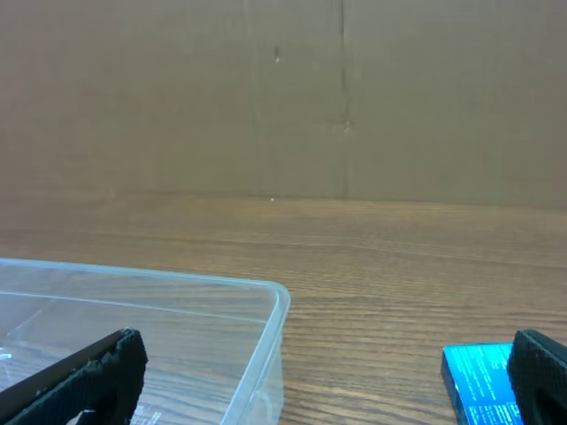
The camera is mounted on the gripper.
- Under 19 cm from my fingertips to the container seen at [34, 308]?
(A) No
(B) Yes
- A
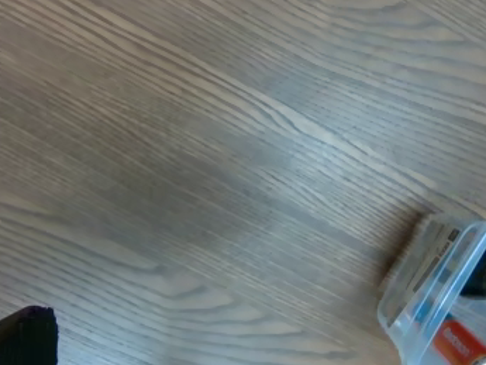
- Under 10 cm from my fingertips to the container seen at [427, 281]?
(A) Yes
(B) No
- B
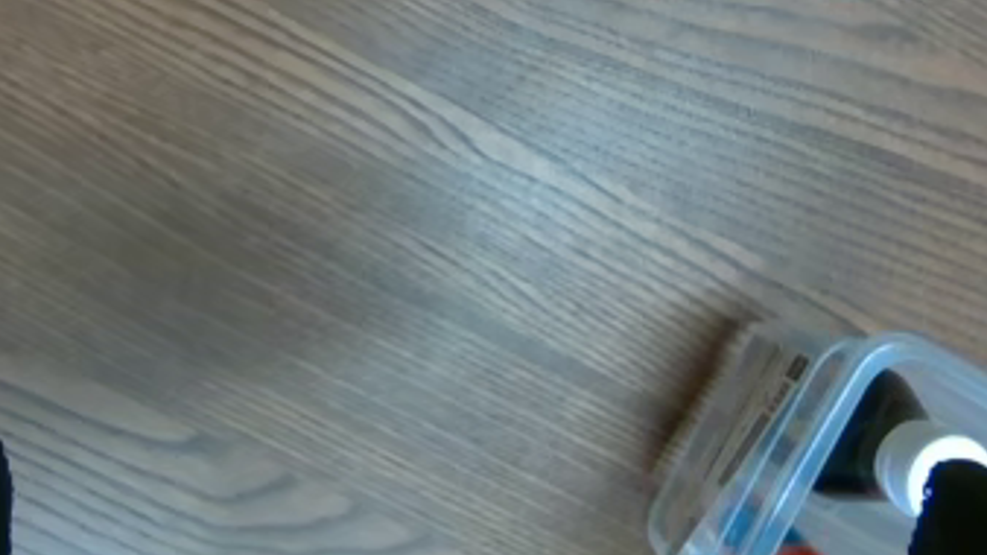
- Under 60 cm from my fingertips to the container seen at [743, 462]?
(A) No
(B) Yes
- B
